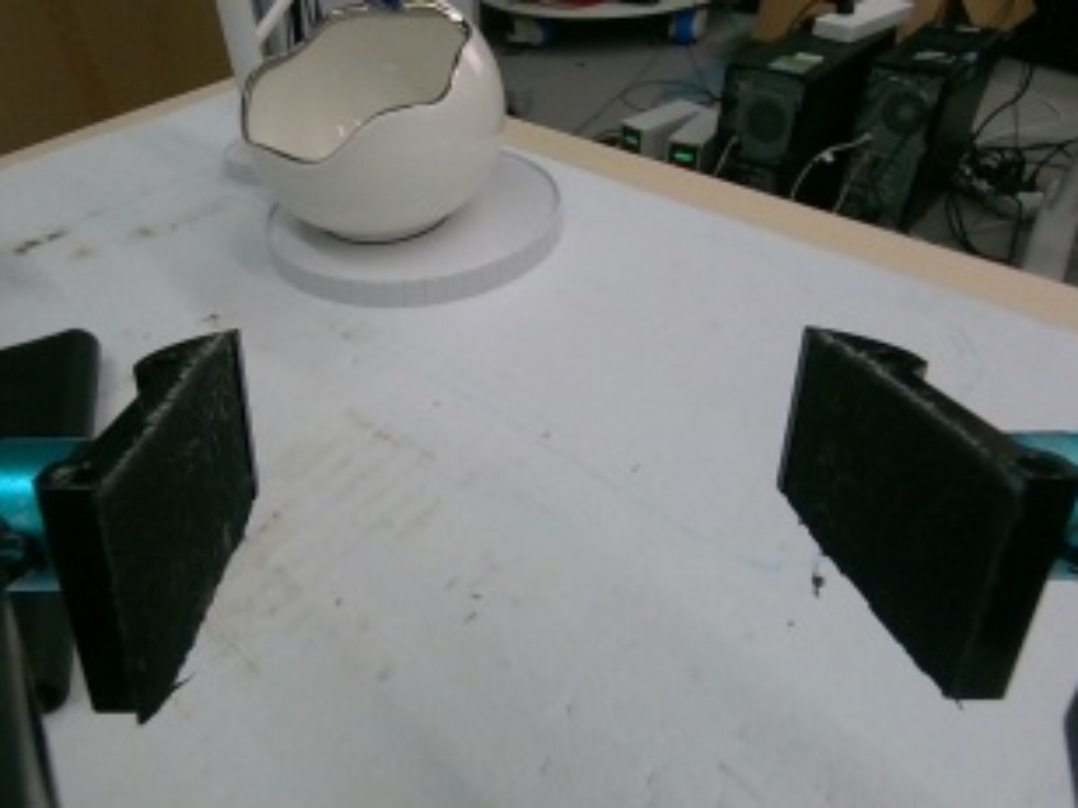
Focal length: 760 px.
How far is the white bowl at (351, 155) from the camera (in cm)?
35.8
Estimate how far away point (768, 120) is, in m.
1.424
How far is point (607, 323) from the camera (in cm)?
35.1
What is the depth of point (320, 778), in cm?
20.6
